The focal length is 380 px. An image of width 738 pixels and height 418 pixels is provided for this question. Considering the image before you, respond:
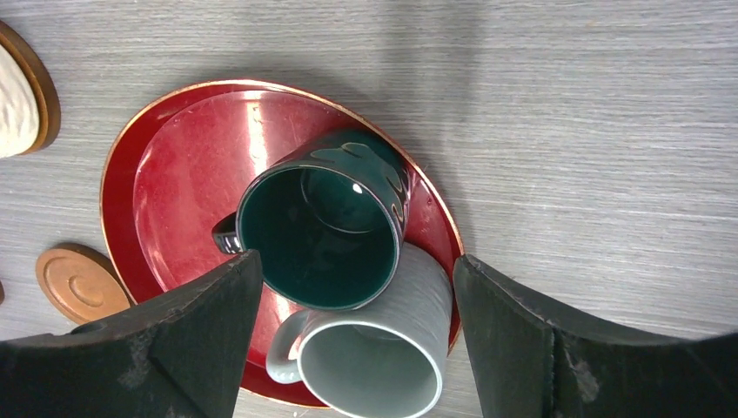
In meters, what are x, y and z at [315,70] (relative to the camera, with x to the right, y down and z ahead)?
(-0.032, -0.092, 0.242)

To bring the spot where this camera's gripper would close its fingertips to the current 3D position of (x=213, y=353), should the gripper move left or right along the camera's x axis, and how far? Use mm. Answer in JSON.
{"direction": "left", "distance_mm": 38}

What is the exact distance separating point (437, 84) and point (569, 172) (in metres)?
0.101

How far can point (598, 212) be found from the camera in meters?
0.245

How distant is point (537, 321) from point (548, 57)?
0.607 ft

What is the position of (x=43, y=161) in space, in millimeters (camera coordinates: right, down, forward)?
(-283, -46, 328)

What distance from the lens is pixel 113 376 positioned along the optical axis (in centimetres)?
6.1

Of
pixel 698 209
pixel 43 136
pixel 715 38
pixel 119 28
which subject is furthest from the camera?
pixel 43 136

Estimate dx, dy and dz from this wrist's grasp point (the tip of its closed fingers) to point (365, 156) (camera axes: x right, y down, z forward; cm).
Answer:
(0.3, -4.8, 4.8)

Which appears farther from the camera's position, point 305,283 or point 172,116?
point 172,116

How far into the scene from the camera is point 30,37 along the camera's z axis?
0.901 ft

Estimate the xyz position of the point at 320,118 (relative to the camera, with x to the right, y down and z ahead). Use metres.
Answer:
(-0.029, -0.064, 0.253)

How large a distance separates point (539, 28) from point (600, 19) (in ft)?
0.098

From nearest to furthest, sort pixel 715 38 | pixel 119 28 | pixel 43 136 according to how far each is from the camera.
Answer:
pixel 715 38 → pixel 119 28 → pixel 43 136

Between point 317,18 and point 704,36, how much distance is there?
0.684ft

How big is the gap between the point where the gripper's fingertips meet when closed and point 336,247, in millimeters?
116

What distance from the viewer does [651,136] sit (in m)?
0.218

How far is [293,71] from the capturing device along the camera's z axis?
0.806 ft

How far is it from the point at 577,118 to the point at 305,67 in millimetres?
170

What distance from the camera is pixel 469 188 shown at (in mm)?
256

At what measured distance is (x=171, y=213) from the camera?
0.321 meters

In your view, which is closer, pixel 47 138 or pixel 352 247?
pixel 352 247

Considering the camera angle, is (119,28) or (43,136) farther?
(43,136)

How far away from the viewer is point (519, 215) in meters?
0.257

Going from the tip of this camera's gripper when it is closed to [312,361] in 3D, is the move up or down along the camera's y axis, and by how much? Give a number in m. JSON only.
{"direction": "down", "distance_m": 0.081}

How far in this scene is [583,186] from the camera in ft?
0.784
